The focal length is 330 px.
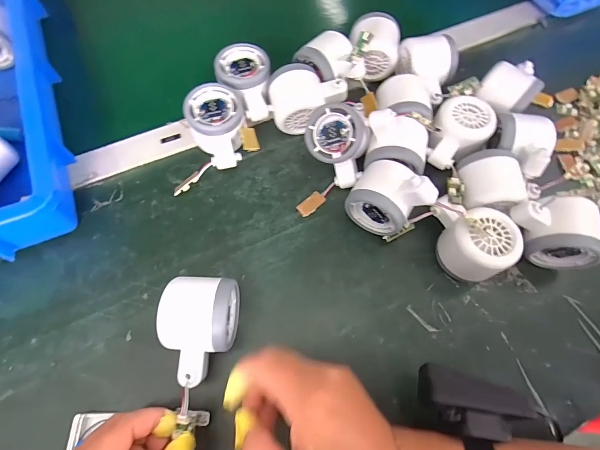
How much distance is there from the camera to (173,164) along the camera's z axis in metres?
0.368

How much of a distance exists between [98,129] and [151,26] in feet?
0.672

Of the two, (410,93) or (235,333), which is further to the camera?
(410,93)

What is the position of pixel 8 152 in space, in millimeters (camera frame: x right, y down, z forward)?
(-289, -71, 326)

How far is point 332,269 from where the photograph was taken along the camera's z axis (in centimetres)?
32.6

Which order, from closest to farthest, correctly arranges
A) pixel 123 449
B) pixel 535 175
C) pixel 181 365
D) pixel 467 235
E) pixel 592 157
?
pixel 123 449 → pixel 181 365 → pixel 467 235 → pixel 535 175 → pixel 592 157

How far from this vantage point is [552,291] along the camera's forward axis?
32.4 centimetres

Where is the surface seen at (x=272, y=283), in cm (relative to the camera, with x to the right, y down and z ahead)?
(-2.7, 5.7, 31.8)

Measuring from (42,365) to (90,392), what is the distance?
0.161 ft

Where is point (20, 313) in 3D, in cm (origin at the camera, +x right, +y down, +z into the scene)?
(-25.5, 8.0, 30.1)

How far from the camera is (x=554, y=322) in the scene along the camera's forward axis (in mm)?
310

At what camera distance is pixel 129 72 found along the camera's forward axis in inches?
20.65

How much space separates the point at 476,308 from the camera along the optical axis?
314mm

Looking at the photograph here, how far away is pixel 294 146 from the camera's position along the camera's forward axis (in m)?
0.386

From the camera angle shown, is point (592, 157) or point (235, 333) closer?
point (235, 333)

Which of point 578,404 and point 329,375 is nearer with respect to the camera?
point 329,375

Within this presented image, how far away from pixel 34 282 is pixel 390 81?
412mm

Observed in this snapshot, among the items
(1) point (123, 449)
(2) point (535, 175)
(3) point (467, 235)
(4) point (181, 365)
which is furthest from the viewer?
(2) point (535, 175)

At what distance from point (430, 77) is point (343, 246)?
0.231 metres

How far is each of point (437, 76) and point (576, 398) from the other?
0.348 metres

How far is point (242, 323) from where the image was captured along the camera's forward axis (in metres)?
0.303

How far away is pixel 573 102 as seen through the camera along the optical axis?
41.4 centimetres

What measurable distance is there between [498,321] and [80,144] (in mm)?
542
